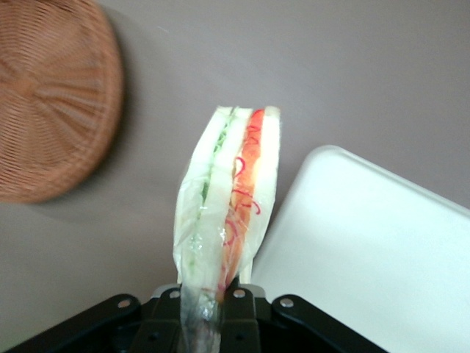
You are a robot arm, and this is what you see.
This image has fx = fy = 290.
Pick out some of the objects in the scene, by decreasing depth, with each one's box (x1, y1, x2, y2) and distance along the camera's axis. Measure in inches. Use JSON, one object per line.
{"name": "white tray", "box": [252, 146, 470, 353], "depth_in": 14.6}
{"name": "brown wicker basket", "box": [0, 0, 123, 202], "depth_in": 14.5}

